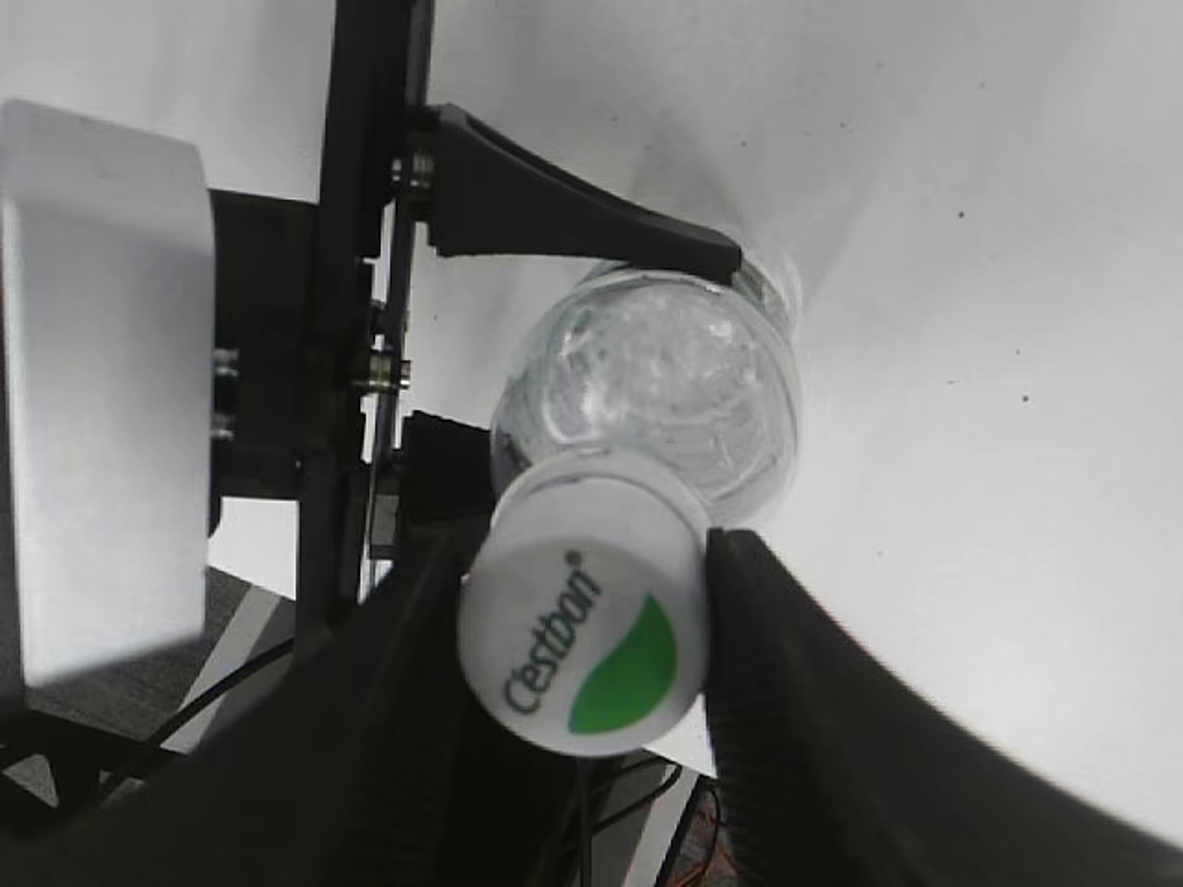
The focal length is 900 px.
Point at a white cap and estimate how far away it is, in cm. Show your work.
Pixel: (585, 632)
Edge pixels: (584, 455), (584, 754)
Span in pixels = 754 - 455 = 299 px
Real span ≈ 3.7 cm
Depth = focal length · real span / span in pixels = 900 · 3.7 / 299 = 11.1 cm
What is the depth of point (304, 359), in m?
0.167
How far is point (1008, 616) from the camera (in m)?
0.283
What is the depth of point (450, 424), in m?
0.237
